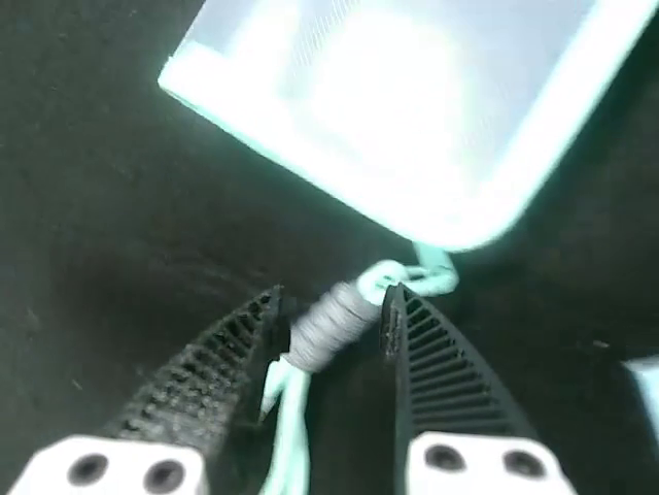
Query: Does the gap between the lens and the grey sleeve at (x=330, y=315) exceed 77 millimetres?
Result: Yes.
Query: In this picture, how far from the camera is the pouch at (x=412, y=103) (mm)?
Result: 164 millimetres.
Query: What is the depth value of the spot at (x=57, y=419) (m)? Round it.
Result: 0.21 metres.
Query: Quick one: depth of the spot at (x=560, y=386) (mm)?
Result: 142 millimetres.
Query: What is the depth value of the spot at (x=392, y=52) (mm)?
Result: 168 millimetres.
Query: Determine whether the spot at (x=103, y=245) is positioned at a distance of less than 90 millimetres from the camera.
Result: No.
